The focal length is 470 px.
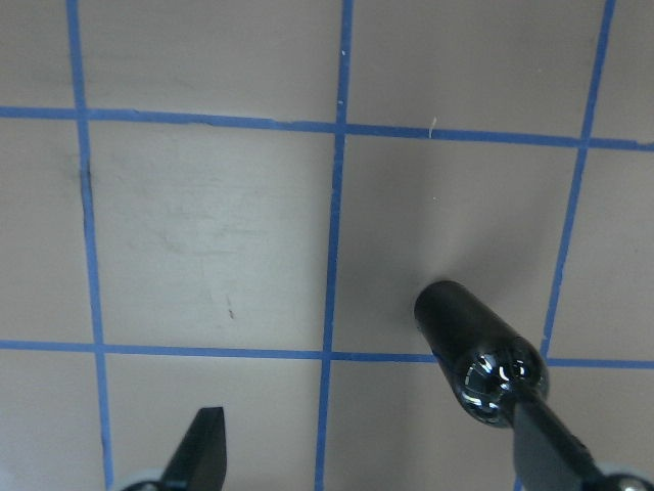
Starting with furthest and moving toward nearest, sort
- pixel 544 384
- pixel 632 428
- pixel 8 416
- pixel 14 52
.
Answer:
pixel 632 428, pixel 8 416, pixel 14 52, pixel 544 384

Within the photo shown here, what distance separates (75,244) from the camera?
468 millimetres

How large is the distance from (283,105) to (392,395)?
1.083 ft

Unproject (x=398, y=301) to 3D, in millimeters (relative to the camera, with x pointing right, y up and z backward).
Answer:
(70, -60, -499)

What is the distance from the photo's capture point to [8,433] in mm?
519

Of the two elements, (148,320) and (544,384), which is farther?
(148,320)

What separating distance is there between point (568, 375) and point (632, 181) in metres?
0.221

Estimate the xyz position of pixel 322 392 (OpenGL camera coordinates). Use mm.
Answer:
(-10, -163, -523)

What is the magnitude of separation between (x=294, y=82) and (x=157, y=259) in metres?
0.220

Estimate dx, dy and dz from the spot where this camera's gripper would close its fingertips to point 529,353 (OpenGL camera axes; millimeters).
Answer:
(137, -23, -193)

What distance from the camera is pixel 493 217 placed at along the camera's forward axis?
0.479 metres

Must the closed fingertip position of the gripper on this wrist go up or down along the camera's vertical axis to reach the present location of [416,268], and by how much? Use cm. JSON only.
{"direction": "up", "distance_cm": 3.4}

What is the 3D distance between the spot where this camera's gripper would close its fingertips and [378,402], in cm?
38.9

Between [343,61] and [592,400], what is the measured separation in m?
0.463

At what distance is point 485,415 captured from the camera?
0.340 meters

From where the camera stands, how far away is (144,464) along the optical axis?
1.762 feet

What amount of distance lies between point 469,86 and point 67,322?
46.6 centimetres

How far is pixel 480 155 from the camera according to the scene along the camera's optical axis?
1.516 feet

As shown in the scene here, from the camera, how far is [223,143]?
1.472ft

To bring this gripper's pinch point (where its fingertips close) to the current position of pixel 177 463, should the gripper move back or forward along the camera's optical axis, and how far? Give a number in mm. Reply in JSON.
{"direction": "back", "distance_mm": 47}

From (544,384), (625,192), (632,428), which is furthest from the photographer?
(632,428)

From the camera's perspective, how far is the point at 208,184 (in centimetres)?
45.8

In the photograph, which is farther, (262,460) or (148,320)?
(262,460)

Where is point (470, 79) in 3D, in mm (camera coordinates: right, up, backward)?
(130, 155, -443)

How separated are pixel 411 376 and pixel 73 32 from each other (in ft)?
1.553

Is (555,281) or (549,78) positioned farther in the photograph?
(555,281)

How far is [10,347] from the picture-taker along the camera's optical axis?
1.618ft
